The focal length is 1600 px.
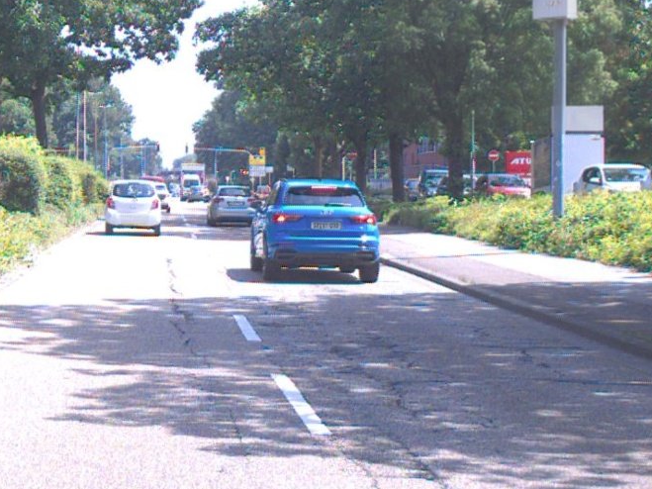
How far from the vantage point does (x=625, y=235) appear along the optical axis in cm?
2961

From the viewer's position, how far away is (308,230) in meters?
24.6

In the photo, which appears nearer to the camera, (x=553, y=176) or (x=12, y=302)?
(x=12, y=302)

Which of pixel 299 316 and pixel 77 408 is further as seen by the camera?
pixel 299 316

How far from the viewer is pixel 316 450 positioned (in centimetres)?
957

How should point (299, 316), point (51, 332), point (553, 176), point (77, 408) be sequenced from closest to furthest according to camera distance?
1. point (77, 408)
2. point (51, 332)
3. point (299, 316)
4. point (553, 176)

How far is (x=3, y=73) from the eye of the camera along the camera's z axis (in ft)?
164

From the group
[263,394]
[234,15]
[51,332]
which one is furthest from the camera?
[234,15]

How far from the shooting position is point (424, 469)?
9.11 metres

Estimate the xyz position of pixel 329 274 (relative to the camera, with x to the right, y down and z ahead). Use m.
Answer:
(0.06, 0.47, 27.11)

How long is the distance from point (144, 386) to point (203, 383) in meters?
0.56

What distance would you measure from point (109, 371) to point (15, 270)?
13716 mm

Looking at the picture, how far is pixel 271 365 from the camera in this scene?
13793 millimetres

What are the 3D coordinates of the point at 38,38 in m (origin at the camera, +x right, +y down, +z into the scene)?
(-8.12, -5.59, 44.65)

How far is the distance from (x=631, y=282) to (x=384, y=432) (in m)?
12.7

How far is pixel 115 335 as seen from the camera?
16.2 m

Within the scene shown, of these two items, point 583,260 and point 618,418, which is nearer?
point 618,418

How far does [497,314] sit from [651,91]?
52992mm

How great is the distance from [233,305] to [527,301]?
3.62 m

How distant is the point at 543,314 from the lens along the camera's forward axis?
19.5m

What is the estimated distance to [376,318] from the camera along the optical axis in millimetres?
18990

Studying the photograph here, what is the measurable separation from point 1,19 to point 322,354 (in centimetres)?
3176

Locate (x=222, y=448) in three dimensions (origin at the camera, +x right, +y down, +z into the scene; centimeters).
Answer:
(-61, 114, 941)
